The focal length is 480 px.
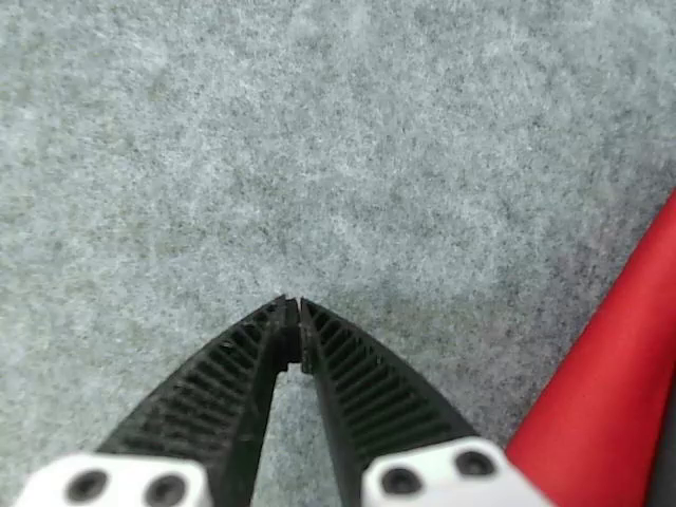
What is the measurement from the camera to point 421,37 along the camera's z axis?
0.470 feet

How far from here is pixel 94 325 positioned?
13.8 centimetres

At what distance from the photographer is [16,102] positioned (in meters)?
0.144

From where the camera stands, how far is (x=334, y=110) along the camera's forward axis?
0.465ft

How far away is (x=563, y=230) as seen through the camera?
0.138 m

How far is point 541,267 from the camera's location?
0.137 m

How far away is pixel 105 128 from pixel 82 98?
0.011 meters

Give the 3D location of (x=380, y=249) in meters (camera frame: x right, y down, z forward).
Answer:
(0.014, 0.001, 0.138)

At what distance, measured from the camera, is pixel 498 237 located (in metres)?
0.138

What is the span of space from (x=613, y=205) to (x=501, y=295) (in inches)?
1.62

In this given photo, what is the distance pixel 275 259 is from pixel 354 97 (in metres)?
0.053

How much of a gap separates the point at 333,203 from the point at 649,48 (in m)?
0.104

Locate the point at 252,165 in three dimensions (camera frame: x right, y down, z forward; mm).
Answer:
(-23, -24, 141)

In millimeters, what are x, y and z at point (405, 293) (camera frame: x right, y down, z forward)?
(21, 13, 137)

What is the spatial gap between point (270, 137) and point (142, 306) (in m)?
0.062

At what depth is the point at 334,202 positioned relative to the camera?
0.458 ft

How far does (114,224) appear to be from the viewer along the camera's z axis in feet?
0.461

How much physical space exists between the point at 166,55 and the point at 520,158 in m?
0.109
